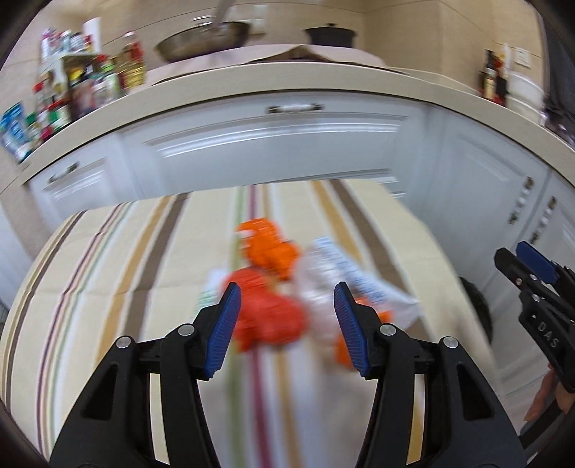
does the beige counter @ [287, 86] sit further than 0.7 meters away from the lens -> No
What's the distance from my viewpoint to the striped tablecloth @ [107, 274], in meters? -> 0.234 meters
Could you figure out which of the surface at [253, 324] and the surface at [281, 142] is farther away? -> The surface at [281, 142]
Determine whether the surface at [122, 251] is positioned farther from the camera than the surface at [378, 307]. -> Yes
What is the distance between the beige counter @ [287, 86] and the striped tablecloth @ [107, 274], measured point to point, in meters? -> 0.456 meters
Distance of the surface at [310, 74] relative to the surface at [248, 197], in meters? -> 0.283 meters
